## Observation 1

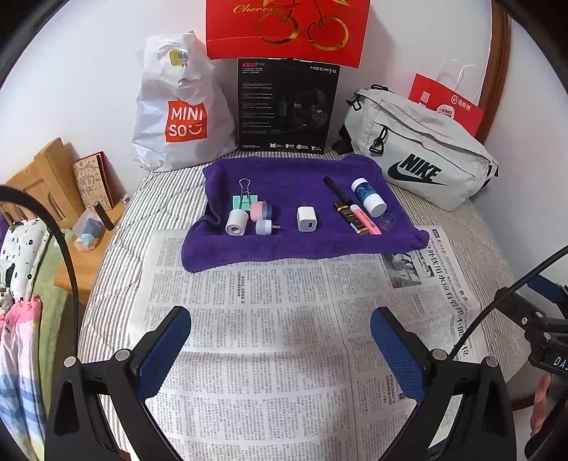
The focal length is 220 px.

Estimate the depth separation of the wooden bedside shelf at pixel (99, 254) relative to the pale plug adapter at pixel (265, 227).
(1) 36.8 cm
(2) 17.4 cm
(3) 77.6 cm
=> (2)
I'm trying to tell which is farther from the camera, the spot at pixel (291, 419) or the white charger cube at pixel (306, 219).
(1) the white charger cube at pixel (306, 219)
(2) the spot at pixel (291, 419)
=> (1)
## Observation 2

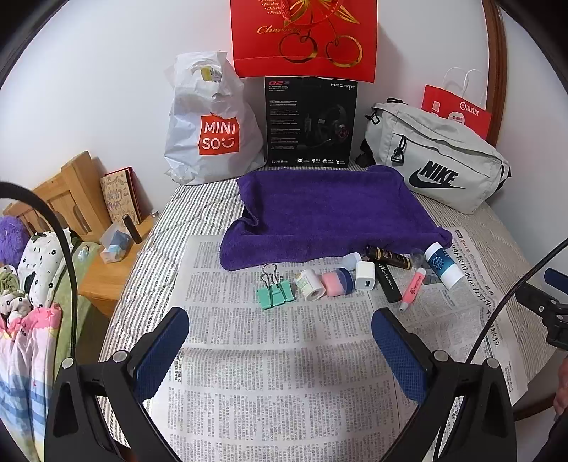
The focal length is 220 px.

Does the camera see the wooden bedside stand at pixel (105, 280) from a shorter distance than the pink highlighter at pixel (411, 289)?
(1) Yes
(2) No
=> (2)
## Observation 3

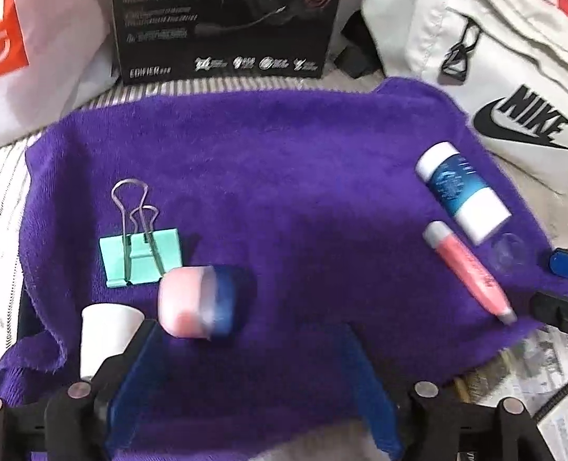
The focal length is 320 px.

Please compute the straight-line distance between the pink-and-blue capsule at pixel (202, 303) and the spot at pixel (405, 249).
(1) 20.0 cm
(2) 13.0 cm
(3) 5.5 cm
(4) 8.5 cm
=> (2)
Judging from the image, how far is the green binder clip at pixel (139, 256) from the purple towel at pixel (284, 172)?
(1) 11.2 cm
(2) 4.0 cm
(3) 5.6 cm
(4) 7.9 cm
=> (1)
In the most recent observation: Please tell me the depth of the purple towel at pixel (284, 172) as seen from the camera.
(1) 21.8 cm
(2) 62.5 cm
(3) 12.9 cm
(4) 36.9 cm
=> (1)
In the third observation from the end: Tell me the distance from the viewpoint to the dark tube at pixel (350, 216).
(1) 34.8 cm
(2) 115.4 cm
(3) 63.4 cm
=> (1)
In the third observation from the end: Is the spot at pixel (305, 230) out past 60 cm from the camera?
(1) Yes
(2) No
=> (2)
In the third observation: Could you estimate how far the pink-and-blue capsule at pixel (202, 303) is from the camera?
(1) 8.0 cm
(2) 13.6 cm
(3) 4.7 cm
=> (2)
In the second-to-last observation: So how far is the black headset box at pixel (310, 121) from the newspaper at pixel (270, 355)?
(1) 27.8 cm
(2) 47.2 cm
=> (2)
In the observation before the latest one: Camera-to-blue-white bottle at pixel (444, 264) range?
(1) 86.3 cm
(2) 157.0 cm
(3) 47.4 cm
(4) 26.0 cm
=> (4)
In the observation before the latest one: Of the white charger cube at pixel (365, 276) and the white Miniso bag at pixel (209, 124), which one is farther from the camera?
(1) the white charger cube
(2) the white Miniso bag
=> (2)
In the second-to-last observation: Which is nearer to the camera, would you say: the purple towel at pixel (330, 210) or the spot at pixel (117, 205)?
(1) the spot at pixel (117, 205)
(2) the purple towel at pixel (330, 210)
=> (2)
